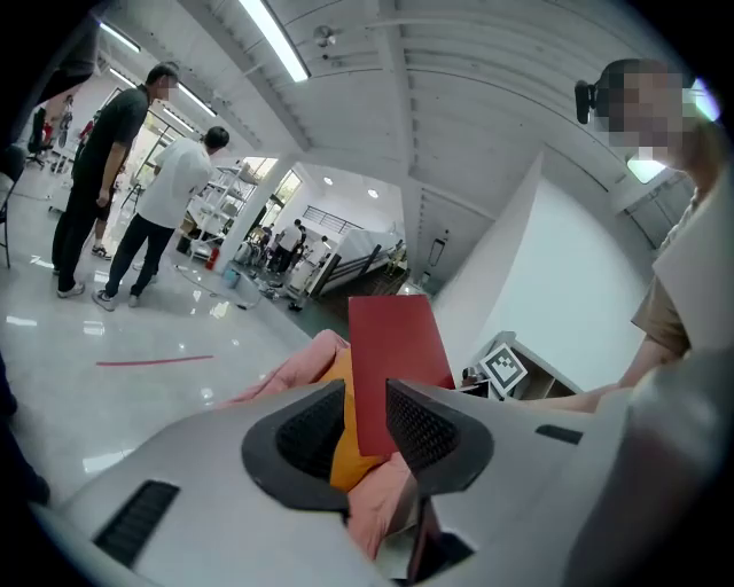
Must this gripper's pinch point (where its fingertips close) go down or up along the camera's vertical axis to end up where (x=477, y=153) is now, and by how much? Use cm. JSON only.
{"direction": "up", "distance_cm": 148.8}

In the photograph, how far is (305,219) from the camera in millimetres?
5129

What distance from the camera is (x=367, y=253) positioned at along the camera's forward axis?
5592mm

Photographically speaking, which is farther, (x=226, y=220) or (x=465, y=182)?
(x=226, y=220)

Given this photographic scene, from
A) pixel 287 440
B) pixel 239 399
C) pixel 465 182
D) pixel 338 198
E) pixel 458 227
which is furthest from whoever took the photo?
pixel 338 198

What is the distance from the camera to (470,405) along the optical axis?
6.7 cm

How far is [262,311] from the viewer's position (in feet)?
7.694

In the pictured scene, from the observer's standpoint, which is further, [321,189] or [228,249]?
[321,189]

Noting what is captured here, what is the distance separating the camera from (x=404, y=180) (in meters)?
2.038

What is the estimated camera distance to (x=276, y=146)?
2.603m

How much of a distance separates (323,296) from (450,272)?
3.414 metres

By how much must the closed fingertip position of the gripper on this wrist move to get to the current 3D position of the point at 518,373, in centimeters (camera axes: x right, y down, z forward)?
(23.9, 7.1, 10.4)

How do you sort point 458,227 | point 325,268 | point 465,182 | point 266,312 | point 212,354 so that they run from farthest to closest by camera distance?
point 325,268 → point 458,227 → point 266,312 → point 465,182 → point 212,354

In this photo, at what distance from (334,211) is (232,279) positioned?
3663 millimetres

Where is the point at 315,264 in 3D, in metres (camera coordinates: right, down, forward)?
(-1.301, -0.831, 4.325)

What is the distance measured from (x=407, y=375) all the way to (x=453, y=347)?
90.0 centimetres

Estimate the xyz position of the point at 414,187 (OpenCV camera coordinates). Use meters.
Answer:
(0.667, -1.523, 2.142)

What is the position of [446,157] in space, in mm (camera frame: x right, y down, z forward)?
(898, -1563, 1541)

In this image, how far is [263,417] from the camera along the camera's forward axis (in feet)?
0.200

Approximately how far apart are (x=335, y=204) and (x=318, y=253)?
193.8cm

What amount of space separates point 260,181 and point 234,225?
93.4 centimetres

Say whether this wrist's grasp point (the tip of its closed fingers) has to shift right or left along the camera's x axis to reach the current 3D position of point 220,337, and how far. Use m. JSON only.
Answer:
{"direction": "left", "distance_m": 1.482}

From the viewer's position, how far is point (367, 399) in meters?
0.254

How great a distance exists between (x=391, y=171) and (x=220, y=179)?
3.215 meters

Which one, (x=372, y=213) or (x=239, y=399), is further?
(x=372, y=213)

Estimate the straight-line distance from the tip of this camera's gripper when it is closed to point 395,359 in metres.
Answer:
0.195

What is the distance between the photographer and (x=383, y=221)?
5107 millimetres
